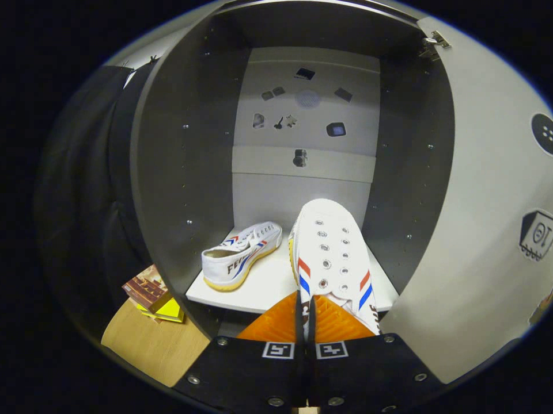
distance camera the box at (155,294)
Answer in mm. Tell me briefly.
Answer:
Estimated at 426 mm.
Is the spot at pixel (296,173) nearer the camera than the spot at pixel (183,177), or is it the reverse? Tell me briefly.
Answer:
the spot at pixel (183,177)
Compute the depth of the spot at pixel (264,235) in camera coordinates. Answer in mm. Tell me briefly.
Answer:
Depth: 379 mm.
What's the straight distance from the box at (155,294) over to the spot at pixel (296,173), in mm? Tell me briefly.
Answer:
~575 mm
